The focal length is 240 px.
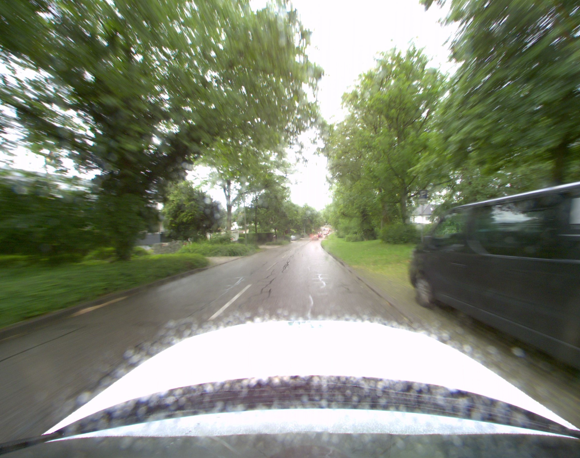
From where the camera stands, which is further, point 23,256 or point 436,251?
point 23,256

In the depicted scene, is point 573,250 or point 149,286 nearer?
point 573,250

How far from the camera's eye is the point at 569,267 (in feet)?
6.24

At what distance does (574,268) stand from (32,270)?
11.4 meters

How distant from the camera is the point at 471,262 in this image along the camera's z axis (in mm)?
3119

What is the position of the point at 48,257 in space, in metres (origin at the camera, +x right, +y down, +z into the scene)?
(-8.43, 0.99, 8.84)

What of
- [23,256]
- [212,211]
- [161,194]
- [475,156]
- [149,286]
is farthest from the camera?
[212,211]

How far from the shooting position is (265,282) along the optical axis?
24.8 ft

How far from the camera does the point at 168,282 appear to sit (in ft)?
29.6

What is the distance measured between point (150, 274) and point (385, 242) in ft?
46.3

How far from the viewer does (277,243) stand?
1843 inches

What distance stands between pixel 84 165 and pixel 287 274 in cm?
922

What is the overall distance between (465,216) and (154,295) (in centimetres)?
748

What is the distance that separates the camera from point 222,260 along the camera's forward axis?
1644 centimetres

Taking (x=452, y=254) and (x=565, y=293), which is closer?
(x=565, y=293)

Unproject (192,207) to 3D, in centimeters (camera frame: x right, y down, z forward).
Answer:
(-1040, -230, 2609)

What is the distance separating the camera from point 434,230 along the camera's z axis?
419 centimetres

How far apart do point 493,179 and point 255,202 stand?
27497 millimetres

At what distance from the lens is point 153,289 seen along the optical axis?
311 inches

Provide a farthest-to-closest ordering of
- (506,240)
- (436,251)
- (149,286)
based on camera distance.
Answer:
(149,286), (436,251), (506,240)

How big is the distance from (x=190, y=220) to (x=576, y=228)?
2703 centimetres

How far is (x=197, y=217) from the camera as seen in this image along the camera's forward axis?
2538 cm

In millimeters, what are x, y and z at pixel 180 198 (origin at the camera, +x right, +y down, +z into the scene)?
(-11149, -3114, 24984)
